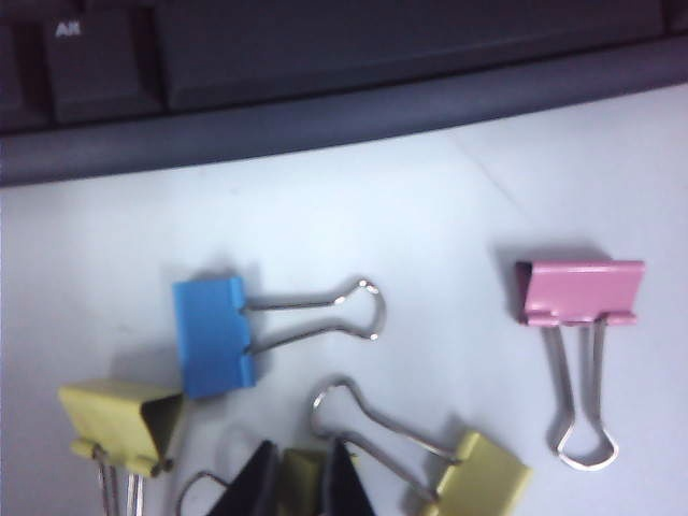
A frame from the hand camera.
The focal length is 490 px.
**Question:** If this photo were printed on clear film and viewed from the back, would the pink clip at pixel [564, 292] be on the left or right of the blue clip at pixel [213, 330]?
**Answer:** left

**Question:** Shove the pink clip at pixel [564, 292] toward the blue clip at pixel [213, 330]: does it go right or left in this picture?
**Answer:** left

